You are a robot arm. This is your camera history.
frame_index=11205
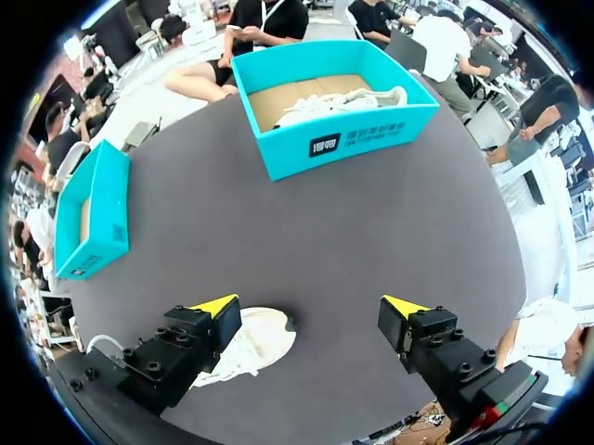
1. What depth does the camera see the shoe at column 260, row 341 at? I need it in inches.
9.6 inches
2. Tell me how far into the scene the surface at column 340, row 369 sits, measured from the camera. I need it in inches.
11.8 inches
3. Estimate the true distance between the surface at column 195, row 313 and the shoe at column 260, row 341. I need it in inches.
8.3 inches
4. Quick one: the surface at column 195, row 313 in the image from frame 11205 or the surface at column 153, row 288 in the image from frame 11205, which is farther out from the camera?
the surface at column 153, row 288 in the image from frame 11205
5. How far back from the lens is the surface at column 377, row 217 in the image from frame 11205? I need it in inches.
14.4 inches
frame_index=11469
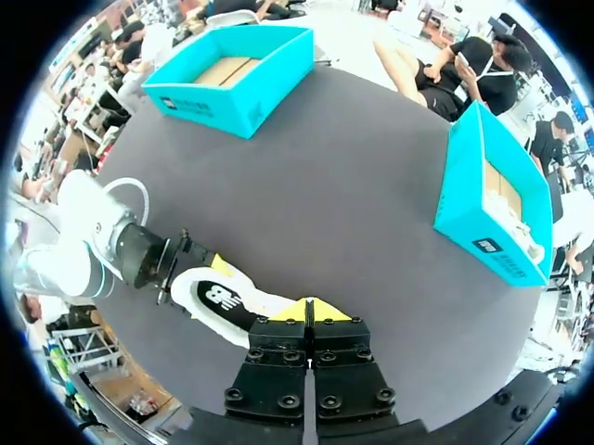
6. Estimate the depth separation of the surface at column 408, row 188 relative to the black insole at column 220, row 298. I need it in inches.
3.1 inches
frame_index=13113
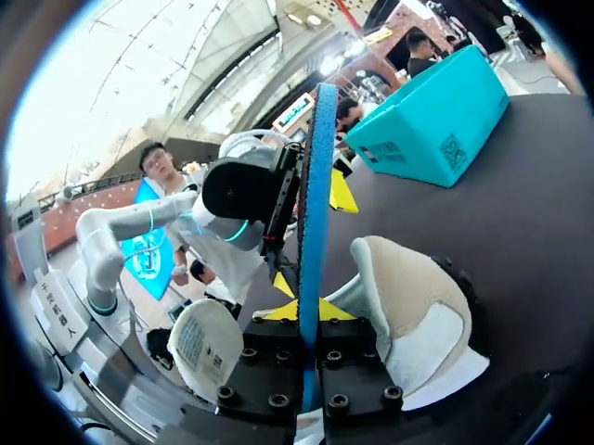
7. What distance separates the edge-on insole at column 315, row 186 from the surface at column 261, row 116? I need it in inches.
298.4 inches
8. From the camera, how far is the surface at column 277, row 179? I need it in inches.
8.1 inches
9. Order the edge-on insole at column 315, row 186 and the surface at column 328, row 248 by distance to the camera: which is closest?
the edge-on insole at column 315, row 186
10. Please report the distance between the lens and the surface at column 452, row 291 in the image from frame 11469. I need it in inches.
12.1 inches
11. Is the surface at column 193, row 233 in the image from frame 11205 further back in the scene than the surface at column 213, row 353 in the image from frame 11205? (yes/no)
yes
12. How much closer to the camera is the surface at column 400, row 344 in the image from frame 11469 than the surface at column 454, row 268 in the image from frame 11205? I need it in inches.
2.3 inches
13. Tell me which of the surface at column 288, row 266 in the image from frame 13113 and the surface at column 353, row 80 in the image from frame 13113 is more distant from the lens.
the surface at column 353, row 80 in the image from frame 13113
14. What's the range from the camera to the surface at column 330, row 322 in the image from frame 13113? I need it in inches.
3.2 inches
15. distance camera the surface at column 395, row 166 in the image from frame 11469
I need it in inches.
13.9 inches
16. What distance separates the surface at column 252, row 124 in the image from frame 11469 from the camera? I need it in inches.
13.4 inches
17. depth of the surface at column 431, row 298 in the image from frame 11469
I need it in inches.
12.0 inches
